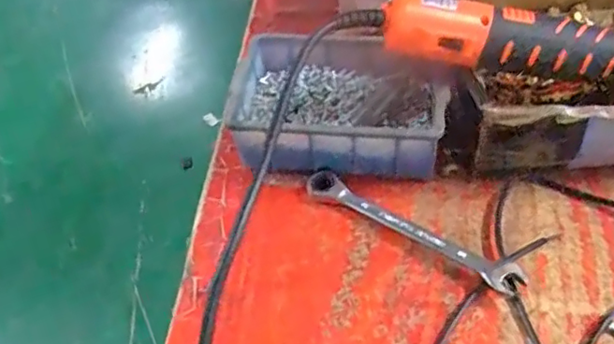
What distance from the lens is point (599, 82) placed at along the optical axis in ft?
1.330

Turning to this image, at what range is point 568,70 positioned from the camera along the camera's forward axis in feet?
1.318

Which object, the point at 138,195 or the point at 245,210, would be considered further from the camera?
the point at 138,195

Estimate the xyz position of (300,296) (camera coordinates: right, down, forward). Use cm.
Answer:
(-0.4, 7.7, 37.3)

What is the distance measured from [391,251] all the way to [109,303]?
3.370 feet

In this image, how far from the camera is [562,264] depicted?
37.0cm

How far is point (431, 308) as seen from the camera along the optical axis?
14.06 inches

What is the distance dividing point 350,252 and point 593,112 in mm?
171

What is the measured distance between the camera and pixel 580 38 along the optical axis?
15.57 inches

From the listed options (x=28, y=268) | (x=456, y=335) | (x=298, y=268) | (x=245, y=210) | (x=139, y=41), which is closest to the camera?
(x=245, y=210)

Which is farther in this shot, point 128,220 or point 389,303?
point 128,220

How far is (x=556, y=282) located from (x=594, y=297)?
2.2 cm

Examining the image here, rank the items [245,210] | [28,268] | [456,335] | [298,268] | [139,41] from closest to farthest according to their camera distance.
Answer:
[245,210] < [456,335] < [298,268] < [28,268] < [139,41]

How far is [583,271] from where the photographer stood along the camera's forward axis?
14.37 inches

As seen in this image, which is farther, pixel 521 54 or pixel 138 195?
pixel 138 195

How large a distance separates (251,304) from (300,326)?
1.39 inches

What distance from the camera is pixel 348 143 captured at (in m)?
0.393

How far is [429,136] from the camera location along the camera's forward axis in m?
0.380

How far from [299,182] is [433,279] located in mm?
116

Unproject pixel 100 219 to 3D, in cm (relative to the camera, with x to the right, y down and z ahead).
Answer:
(-48.5, 11.1, 141.6)

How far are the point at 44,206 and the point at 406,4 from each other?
1305 mm

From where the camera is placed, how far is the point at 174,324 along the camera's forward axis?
371mm

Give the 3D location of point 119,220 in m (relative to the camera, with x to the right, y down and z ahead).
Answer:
(-0.434, 0.111, 1.394)
